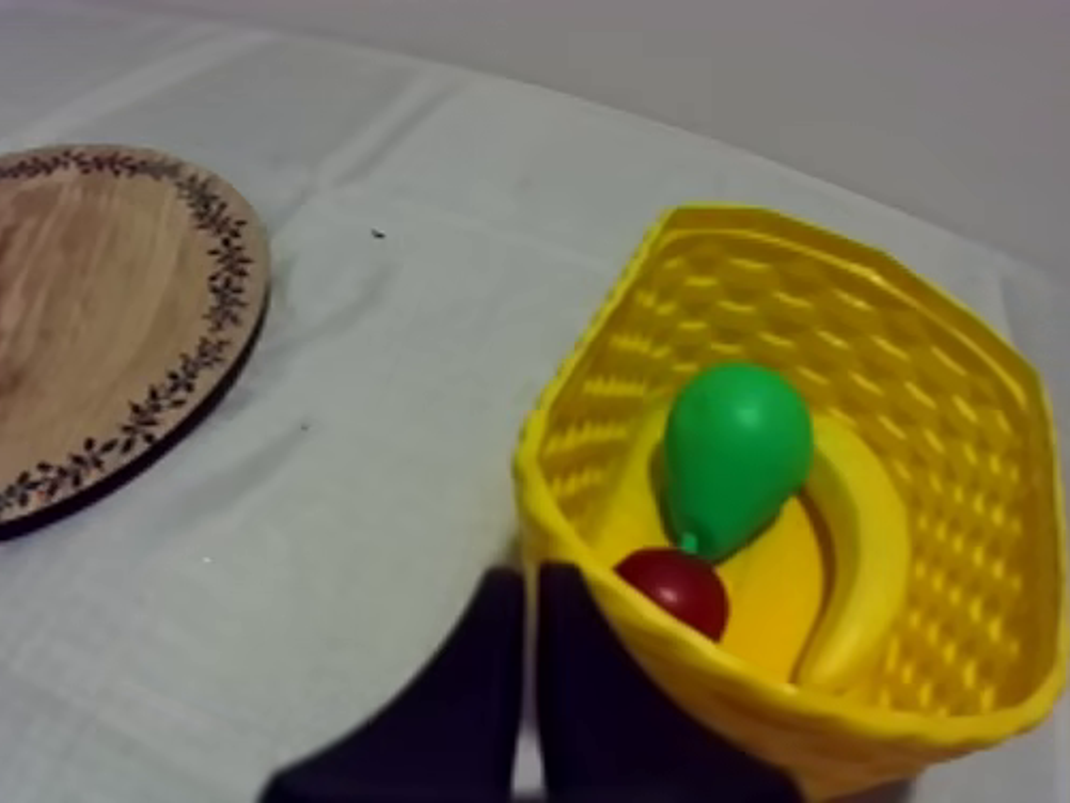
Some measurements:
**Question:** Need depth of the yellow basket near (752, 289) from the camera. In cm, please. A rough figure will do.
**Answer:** around 35 centimeters

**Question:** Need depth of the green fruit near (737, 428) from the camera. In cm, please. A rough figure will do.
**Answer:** around 31 centimeters

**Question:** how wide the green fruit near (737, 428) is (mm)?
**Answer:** around 59 millimeters

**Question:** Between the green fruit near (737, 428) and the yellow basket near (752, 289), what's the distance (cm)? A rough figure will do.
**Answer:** around 7 centimeters

